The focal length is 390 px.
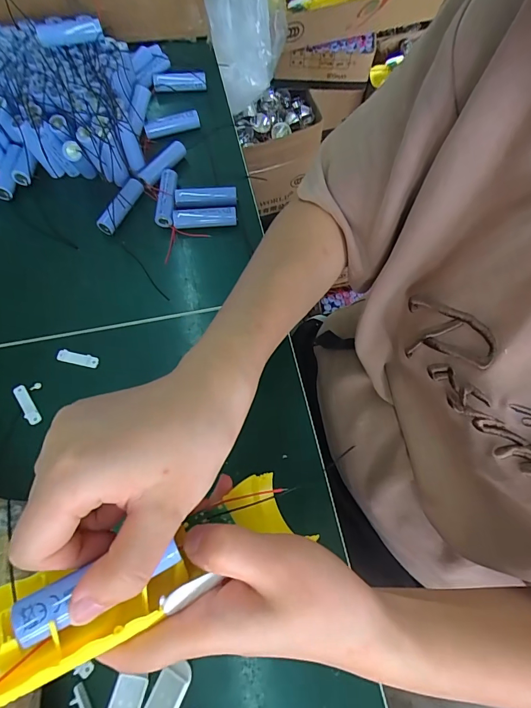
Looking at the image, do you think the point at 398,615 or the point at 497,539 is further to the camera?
the point at 497,539

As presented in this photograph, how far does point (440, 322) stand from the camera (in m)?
0.25

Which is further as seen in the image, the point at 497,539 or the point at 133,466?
the point at 497,539

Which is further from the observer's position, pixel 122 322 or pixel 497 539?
pixel 122 322

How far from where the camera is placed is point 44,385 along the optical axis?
0.35 metres

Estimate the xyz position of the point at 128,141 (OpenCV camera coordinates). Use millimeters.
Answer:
(-139, -215, 397)

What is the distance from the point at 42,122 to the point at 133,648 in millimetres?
431

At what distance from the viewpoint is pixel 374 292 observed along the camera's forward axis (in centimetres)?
29.5

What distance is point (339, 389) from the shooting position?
1.336ft

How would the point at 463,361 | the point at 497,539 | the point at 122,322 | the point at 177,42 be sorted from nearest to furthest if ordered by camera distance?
the point at 463,361
the point at 497,539
the point at 122,322
the point at 177,42

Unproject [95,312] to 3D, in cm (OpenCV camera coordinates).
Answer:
(-16.2, -4.0, 37.3)

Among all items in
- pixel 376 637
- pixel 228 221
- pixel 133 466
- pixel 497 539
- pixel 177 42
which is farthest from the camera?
pixel 177 42

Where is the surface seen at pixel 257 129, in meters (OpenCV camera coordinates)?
(-0.018, -0.472, 0.823)

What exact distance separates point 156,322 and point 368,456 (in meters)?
0.24

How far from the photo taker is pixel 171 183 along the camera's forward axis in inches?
16.19

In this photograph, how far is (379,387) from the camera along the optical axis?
358 mm

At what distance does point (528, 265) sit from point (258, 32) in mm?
751

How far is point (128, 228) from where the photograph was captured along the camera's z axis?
404 mm

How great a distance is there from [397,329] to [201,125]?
1.117 ft

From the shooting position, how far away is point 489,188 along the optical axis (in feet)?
0.65

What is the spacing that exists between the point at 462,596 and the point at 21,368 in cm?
38.2

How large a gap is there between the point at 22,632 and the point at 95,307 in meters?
0.28

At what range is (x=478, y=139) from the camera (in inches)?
7.10
